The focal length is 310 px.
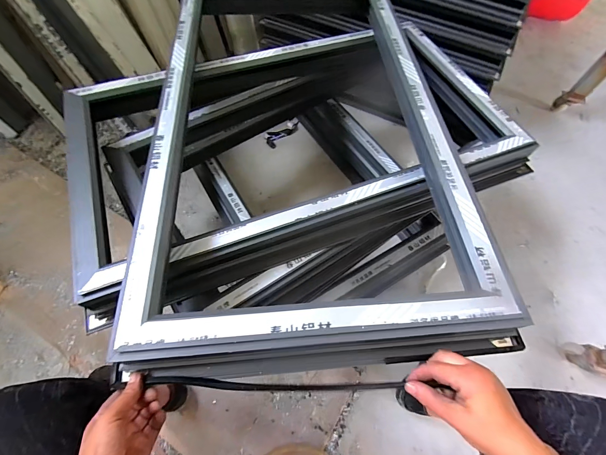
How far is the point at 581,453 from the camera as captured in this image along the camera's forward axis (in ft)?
1.15

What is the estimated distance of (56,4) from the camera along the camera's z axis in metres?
0.87

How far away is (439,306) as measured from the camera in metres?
0.38

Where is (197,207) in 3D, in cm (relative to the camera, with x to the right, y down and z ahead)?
(-37.7, -7.3, 109.4)

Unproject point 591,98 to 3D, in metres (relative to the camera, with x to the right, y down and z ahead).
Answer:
(1.306, -0.585, 1.385)

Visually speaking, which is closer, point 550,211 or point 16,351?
point 16,351

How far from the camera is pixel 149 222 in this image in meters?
0.42

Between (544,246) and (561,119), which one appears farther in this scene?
(561,119)

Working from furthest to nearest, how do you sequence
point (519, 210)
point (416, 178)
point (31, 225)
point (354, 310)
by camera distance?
1. point (519, 210)
2. point (31, 225)
3. point (416, 178)
4. point (354, 310)

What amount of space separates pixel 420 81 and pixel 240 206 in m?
0.50

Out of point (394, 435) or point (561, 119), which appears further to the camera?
point (561, 119)

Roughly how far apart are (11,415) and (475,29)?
4.302 feet

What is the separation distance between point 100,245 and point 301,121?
96.0 centimetres

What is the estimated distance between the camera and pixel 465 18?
36.45 inches

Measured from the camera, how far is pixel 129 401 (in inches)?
13.93

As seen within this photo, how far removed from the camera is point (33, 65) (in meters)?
0.99

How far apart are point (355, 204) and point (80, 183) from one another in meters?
0.49

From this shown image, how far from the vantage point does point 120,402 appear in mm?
345

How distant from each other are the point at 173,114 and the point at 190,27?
0.879ft

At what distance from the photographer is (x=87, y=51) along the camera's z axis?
975mm

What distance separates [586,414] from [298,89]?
2.979 ft

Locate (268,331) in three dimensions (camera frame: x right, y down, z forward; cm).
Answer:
(-4.0, 12.1, 35.7)

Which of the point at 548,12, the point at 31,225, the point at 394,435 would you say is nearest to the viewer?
the point at 394,435
